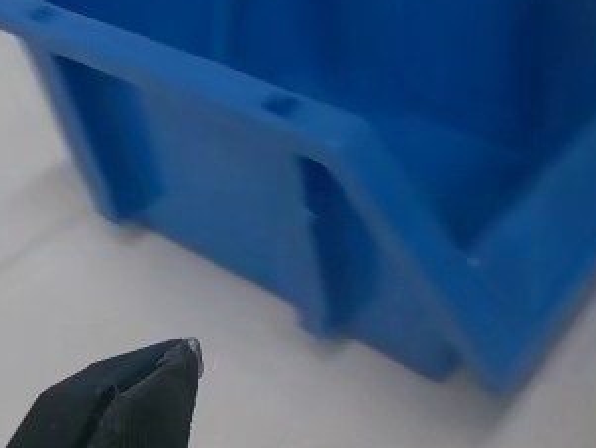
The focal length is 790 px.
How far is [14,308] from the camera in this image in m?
0.273

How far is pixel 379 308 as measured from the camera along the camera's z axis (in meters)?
0.212

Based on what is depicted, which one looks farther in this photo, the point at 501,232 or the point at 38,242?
the point at 38,242

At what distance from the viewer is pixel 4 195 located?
32.2cm

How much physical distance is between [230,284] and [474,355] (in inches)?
4.28

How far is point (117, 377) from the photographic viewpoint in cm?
8.3

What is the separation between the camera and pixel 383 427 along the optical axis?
207mm

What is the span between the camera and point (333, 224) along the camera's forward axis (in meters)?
0.198

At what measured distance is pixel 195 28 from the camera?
296mm

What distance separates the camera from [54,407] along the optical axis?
0.255 ft

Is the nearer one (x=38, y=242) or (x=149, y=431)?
(x=149, y=431)

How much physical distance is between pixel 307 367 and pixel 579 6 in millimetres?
138

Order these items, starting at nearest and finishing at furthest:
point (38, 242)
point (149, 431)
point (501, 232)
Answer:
point (149, 431)
point (501, 232)
point (38, 242)

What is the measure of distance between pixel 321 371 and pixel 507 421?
56 mm

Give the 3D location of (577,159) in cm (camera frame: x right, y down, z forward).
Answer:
(7.6, -1.8, 20.8)

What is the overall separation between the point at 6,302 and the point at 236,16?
0.432 ft

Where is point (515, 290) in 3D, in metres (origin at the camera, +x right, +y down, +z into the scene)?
(0.053, 0.016, 0.185)

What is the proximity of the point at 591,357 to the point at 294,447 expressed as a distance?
0.286 feet

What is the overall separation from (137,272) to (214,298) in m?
0.033

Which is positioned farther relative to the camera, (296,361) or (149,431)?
(296,361)

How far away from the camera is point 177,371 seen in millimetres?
95

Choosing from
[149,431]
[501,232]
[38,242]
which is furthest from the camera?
[38,242]

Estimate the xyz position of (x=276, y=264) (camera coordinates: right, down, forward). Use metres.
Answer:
(-0.006, 0.013, 0.238)
